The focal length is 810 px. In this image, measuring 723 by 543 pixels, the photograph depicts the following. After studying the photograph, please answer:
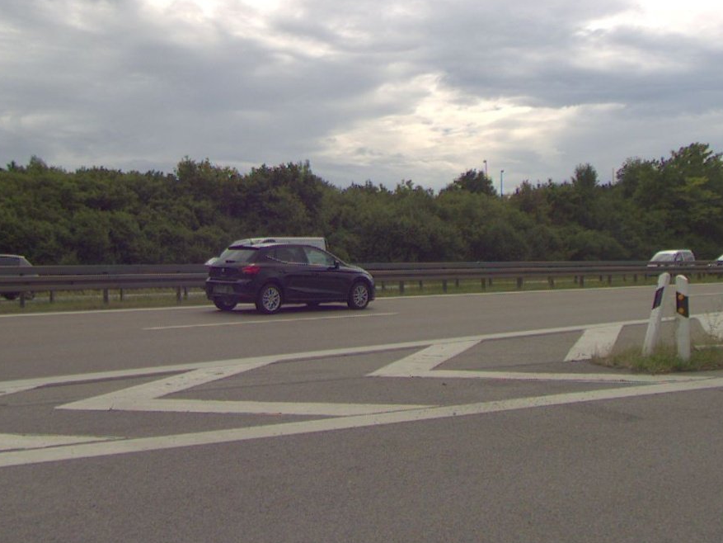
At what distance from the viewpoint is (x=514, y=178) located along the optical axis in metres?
73.6

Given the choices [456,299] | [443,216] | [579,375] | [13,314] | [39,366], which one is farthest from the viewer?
[443,216]

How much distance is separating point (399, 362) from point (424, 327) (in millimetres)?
3874

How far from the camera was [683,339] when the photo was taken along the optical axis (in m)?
11.0

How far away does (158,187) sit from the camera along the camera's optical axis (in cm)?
4441

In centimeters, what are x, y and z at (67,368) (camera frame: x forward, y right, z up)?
(826, -310, -99)

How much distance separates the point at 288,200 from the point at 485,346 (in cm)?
3633

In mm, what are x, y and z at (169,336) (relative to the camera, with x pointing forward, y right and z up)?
(11511, -2775, -901)

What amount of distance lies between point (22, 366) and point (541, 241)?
194 feet

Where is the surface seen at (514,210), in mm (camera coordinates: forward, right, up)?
(66372, 11845, 4644)

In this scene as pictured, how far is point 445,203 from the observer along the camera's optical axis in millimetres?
63035

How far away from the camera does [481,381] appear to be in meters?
8.42

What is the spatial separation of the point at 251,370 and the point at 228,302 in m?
9.34

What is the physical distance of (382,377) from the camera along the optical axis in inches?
336

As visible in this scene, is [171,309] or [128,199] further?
[128,199]

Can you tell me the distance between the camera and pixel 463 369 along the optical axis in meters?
9.14

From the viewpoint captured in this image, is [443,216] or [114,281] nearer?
[114,281]

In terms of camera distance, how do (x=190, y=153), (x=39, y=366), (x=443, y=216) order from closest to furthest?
(x=39, y=366), (x=190, y=153), (x=443, y=216)

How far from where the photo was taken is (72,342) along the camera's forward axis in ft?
34.7

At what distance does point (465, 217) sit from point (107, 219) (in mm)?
30797

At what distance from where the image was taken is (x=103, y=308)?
51.5ft

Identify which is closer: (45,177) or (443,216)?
(45,177)

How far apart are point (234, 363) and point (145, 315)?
5756 mm
